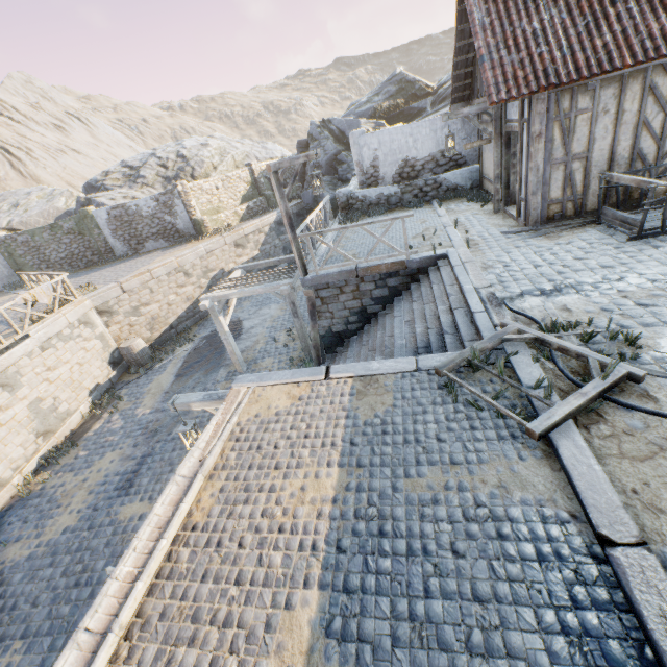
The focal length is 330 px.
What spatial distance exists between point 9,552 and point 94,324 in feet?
27.6

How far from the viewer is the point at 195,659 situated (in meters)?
2.57

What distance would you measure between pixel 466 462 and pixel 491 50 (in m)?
8.84

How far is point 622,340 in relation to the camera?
14.3ft

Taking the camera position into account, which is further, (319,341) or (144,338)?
(144,338)

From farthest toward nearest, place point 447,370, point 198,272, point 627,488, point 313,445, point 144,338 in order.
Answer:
1. point 198,272
2. point 144,338
3. point 447,370
4. point 313,445
5. point 627,488

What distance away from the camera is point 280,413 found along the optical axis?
479 cm

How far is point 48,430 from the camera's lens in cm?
1098

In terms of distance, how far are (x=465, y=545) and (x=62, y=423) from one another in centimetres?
1367

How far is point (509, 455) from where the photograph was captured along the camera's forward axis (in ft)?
11.1

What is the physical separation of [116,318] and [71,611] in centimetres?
1117

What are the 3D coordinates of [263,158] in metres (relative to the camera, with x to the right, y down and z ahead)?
(-6.40, -15.87, 30.33)

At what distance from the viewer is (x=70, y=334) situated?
496 inches

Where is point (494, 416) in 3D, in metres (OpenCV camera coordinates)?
(1.85, 0.95, 3.84)

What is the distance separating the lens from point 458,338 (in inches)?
231

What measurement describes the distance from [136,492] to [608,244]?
40.2 ft

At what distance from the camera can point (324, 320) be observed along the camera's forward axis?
1024cm

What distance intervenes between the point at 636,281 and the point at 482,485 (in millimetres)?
4714

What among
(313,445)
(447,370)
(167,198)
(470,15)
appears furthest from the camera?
(167,198)

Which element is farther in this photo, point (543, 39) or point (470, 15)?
point (470, 15)

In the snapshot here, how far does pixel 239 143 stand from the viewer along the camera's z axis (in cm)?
3247

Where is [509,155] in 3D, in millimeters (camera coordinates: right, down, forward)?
(4994, -5053, 9484)

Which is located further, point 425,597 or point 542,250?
point 542,250
